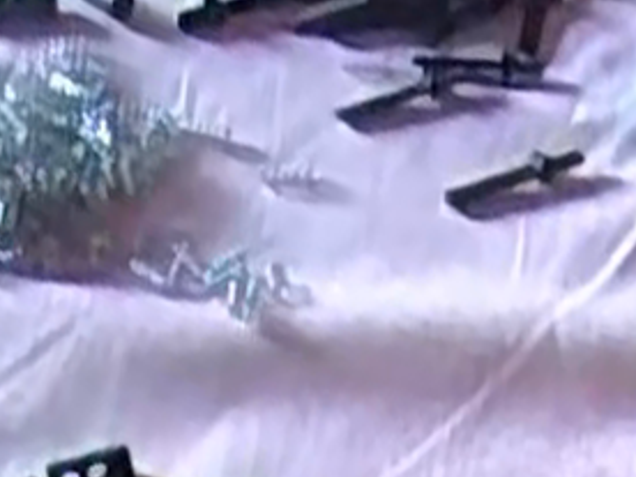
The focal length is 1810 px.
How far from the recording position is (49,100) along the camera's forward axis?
463mm

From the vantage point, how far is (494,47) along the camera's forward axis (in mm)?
470

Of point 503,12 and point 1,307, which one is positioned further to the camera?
point 503,12

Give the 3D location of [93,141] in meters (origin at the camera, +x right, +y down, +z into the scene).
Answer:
(-0.055, -0.024, 0.449)

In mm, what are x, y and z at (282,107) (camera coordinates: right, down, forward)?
(-9, -33, 462)

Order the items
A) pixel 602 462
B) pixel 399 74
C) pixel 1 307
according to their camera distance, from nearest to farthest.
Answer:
pixel 602 462, pixel 1 307, pixel 399 74

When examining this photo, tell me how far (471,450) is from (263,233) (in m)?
0.082

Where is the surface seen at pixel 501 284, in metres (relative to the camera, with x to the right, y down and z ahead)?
(0.042, 0.011, 0.414)

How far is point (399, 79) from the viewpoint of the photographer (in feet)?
1.537

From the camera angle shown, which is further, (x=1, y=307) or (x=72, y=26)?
(x=72, y=26)

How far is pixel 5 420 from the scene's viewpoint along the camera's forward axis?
0.400 metres

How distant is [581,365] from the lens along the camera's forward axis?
1.295 feet

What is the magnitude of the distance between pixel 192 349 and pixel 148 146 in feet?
0.221

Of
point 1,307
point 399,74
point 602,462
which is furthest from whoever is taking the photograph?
point 399,74

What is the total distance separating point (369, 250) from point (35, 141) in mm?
89

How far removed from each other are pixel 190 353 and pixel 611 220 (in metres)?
0.104

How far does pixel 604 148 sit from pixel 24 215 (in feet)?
0.466

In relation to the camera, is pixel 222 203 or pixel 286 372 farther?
pixel 222 203

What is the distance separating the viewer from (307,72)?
472 millimetres

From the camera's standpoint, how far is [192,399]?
398 millimetres

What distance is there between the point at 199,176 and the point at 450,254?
0.226 ft

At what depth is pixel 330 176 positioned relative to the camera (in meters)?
0.447

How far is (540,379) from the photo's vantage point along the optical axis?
39.2 cm
